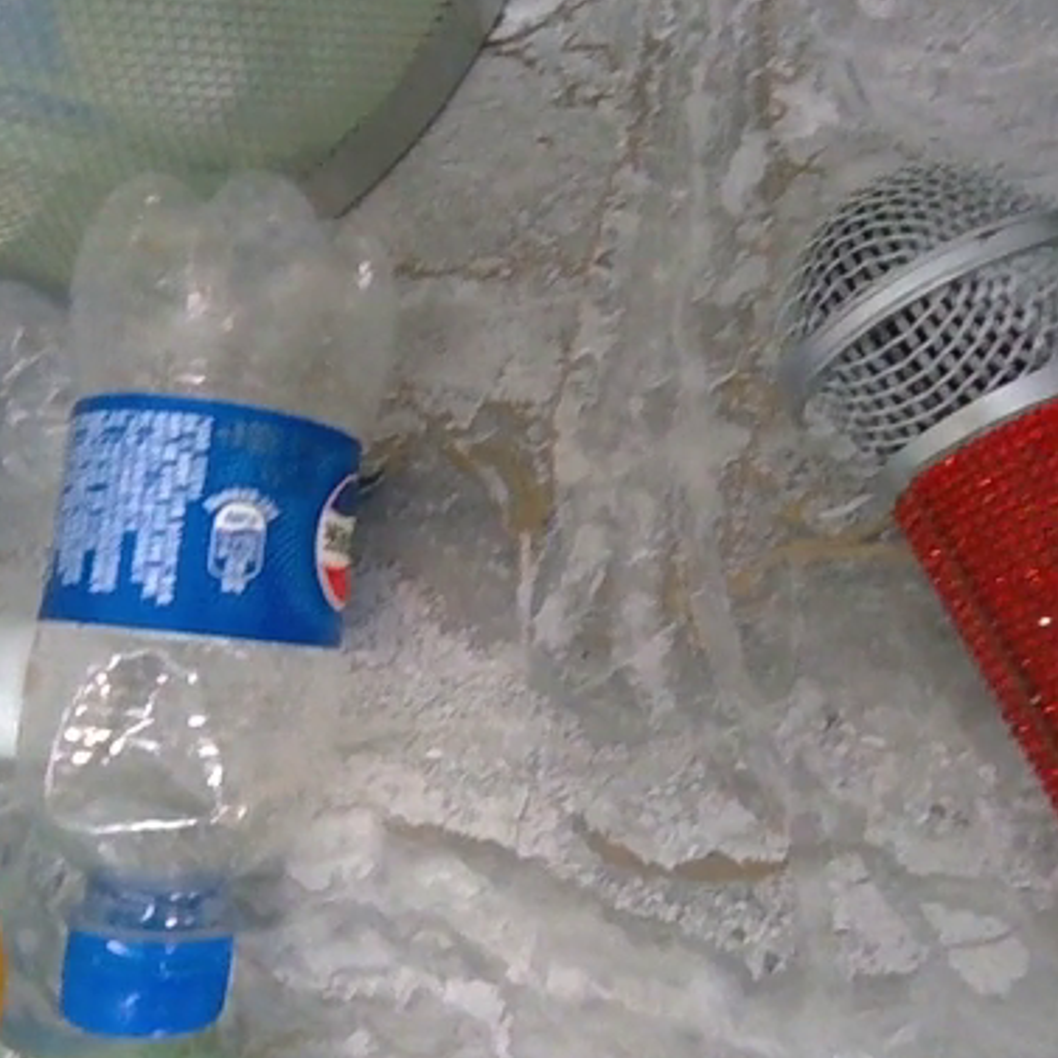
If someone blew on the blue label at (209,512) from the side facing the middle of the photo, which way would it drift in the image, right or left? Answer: Left.
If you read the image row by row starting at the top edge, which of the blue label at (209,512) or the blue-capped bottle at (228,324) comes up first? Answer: The blue-capped bottle.
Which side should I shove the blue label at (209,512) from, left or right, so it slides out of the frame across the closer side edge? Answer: Right.
